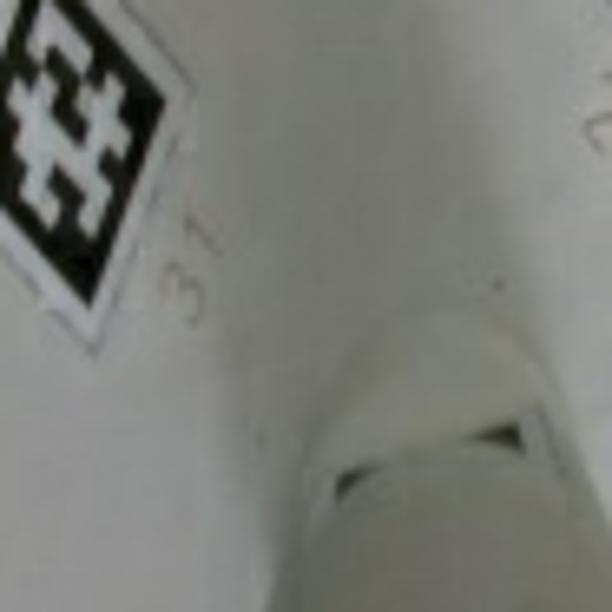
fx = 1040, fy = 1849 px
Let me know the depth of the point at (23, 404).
~15.0cm.

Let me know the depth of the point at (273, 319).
~14.6cm.

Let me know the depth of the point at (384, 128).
~14.3cm.

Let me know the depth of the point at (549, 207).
~14.2cm.

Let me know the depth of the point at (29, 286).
~14.9cm.

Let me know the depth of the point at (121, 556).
~15.0cm.

